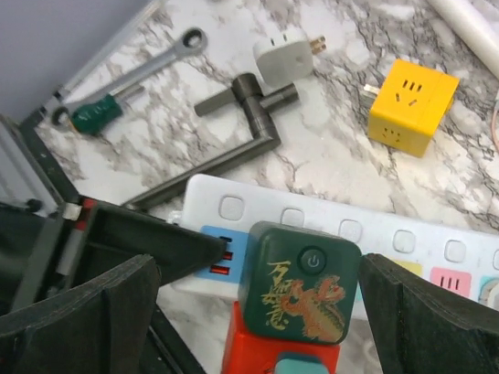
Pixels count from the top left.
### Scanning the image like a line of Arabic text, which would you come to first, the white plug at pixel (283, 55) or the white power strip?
The white power strip

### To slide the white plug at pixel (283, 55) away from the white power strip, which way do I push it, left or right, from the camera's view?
Left

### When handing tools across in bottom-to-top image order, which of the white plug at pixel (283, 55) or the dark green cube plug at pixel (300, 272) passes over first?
The dark green cube plug

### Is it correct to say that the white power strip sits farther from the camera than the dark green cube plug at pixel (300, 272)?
Yes

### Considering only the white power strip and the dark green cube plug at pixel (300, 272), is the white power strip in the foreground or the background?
The background

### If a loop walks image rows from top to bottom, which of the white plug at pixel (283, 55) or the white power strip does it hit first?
The white plug

